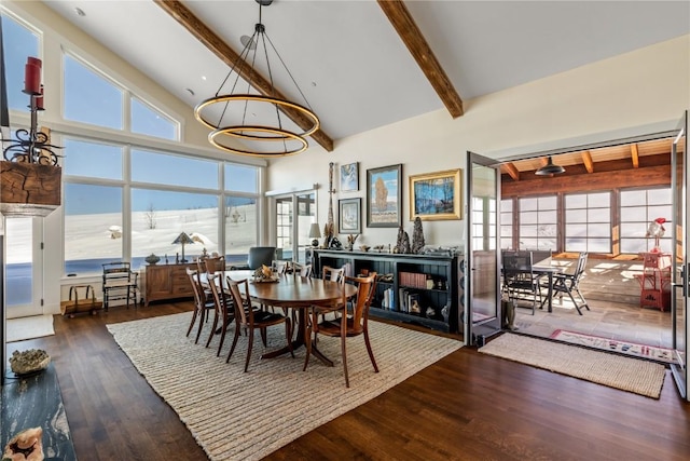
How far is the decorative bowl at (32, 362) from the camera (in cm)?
202.1
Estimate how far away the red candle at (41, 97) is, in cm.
175.1
